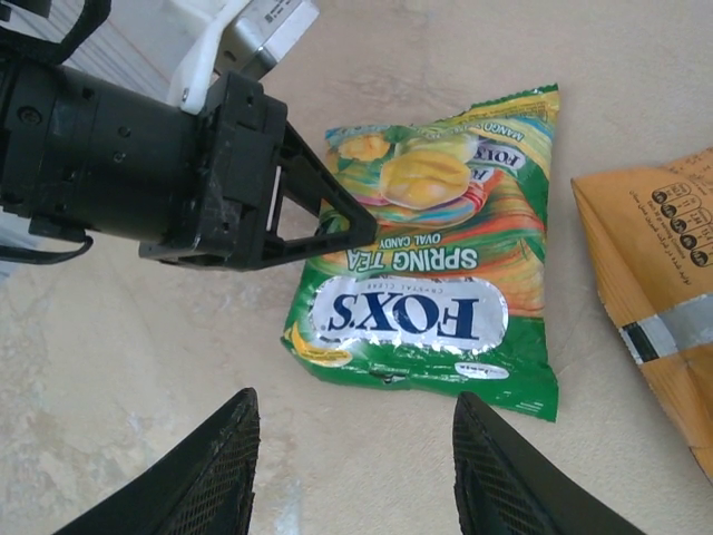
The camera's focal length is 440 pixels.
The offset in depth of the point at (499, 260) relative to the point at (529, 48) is -7.1 centimeters.
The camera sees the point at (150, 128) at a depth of 15.7 centimeters.
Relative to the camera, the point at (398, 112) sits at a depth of 29.1 centimeters.
